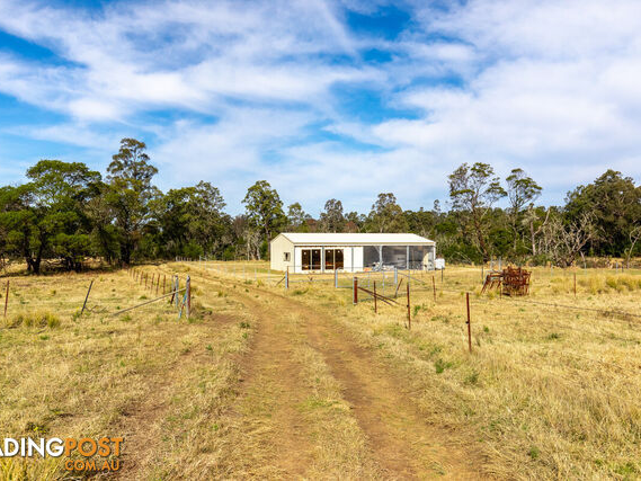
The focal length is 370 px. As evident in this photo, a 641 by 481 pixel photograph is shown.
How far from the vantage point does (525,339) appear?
36.9ft

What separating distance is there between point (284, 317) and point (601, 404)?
11524 mm

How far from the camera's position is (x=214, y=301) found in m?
19.9

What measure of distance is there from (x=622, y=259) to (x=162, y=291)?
190ft

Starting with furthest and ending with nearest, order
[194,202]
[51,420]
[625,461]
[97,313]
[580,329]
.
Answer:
[194,202] > [97,313] > [580,329] > [51,420] > [625,461]

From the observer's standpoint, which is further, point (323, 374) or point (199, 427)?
point (323, 374)

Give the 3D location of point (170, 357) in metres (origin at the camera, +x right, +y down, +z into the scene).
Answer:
(-3.81, 2.98, 9.36)

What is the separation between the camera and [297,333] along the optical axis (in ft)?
42.0

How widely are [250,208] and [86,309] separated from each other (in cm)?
4970

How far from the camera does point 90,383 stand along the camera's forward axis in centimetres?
722

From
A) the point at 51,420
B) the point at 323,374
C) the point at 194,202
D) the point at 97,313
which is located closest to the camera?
the point at 51,420

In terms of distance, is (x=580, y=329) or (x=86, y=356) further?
(x=580, y=329)

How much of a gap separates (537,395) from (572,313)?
11294 mm

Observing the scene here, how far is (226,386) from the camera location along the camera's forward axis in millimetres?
7284

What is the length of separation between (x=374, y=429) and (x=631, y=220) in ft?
213

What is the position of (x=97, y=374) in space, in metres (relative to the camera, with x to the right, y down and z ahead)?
(-4.72, 2.84, 7.78)

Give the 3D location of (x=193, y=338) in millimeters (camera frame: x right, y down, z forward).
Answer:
(-3888, 2995, 11262)

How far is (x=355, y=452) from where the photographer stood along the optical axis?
5.10 metres

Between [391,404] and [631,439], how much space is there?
11.3 ft

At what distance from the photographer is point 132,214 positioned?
5200cm

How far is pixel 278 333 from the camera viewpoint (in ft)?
42.2

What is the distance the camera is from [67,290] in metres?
25.2

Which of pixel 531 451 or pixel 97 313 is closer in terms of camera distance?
pixel 531 451
